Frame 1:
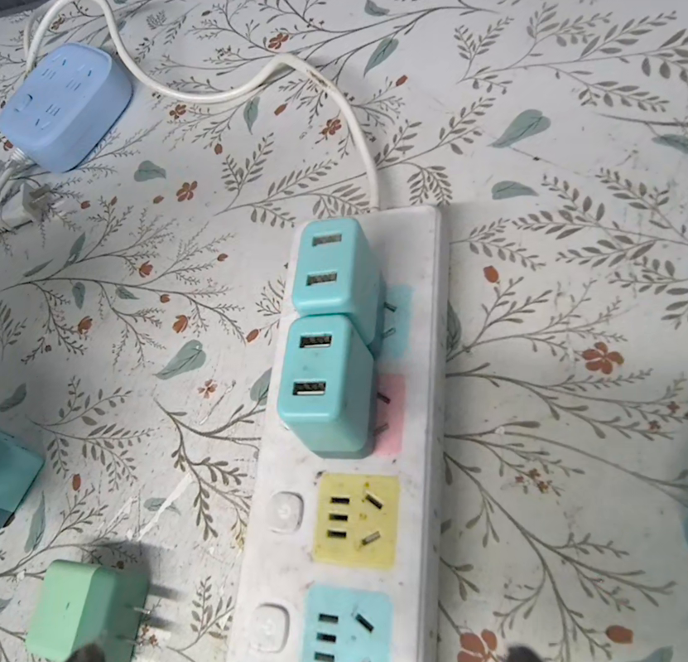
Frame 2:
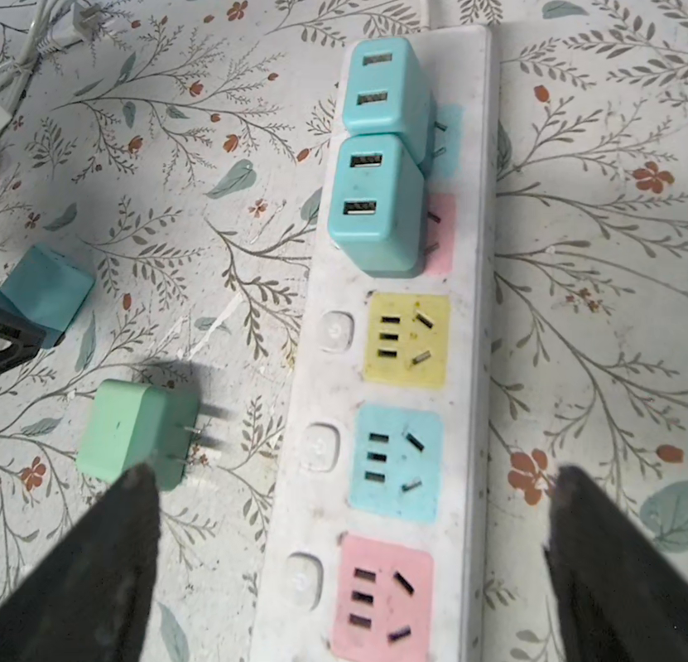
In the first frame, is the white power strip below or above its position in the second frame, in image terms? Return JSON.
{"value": "below"}

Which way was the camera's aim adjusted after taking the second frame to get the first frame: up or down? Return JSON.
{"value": "up"}

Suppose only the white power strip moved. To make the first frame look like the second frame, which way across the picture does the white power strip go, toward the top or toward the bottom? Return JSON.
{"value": "toward the top"}

